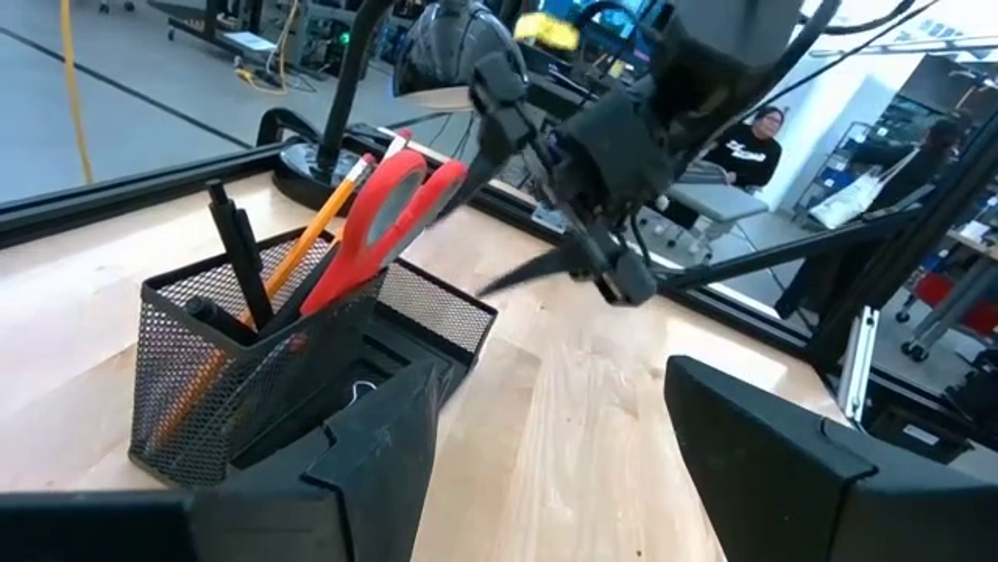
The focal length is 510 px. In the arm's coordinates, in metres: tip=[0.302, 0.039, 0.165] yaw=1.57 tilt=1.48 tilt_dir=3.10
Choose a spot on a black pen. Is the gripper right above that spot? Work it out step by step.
Black pen: at (230, 217)
Where the gripper would land: below the picture
Offset right in the picture ≈ -0.117 m
Offset up in the picture ≈ 0.116 m
Picture right, in the arm's axes = (cos(yaw), sin(yaw)) = (cos(1.57), sin(1.57)) = (0.001, 1.000)
Picture up, in the arm's axes = (-sin(yaw), cos(yaw)) = (-1.000, 0.001)
Move = offset right * picture right + offset up * picture up = -0.117 * (0.001, 1.000) + 0.116 * (-1.000, 0.001) = (-0.116, -0.117) m
Goal = tip + move = (0.302, 0.039) + (-0.116, -0.117) = (0.186, -0.078) m
Length of the move = sqrt((-0.116)^2 + (-0.117)^2) = 0.165 m
Lined up (within 0.02 m)? 0.165 >= 0.02, so no
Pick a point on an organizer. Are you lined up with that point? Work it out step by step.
Organizer: at (234, 398)
Where the gripper would land: below the picture
Offset right in the picture ≈ -0.087 m
Offset up in the picture ≈ 0.076 m
Picture right, in the arm's axes = (cos(yaw), sin(yaw)) = (cos(1.57), sin(1.57)) = (0.001, 1.000)
Picture up, in the arm's axes = (-sin(yaw), cos(yaw)) = (-1.000, 0.001)
Move = offset right * picture right + offset up * picture up = -0.087 * (0.001, 1.000) + 0.076 * (-1.000, 0.001) = (-0.076, -0.087) m
Goal = tip + move = (0.302, 0.039) + (-0.076, -0.087) = (0.226, -0.048) m
Length of the move = sqrt((-0.076)^2 + (-0.087)^2) = 0.116 m
Lined up (within 0.02 m)? 0.116 >= 0.02, so no
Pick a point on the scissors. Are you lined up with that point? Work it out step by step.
Scissors: at (399, 202)
Where the gripper would land: below the picture
Offset right in the picture ≈ -0.051 m
Offset up in the picture ≈ 0.115 m
Picture right, in the arm's axes = (cos(yaw), sin(yaw)) = (cos(1.57), sin(1.57)) = (0.001, 1.000)
Picture up, in the arm's axes = (-sin(yaw), cos(yaw)) = (-1.000, 0.001)
Move = offset right * picture right + offset up * picture up = -0.051 * (0.001, 1.000) + 0.115 * (-1.000, 0.001) = (-0.115, -0.051) m
Goal = tip + move = (0.302, 0.039) + (-0.115, -0.051) = (0.187, -0.012) m
Length of the move = sqrt((-0.115)^2 + (-0.051)^2) = 0.126 m
Lined up (within 0.02 m)? 0.126 >= 0.02, so no
